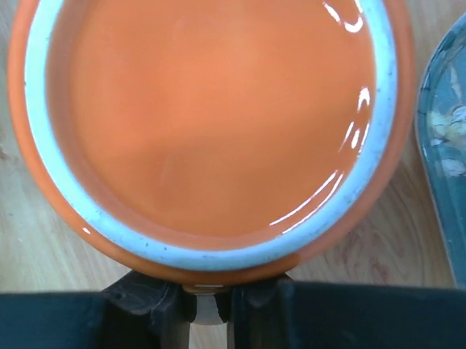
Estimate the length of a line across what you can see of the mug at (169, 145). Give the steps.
Physical size ≈ 8.4 cm
Edge pixels: (19, 145), (403, 145)
Apparent size = 403 - 19 = 384 px
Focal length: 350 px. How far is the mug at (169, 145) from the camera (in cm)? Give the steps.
Distance = focal length × physical size / apparent size = 350 × 8.4 / 384 = 7.7 cm
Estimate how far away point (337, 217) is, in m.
0.075
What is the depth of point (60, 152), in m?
0.075
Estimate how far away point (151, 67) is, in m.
0.079
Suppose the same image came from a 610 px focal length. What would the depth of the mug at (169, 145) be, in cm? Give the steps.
Distance = focal length × physical size / apparent size = 610 × 8.4 / 384 = 13.3 cm
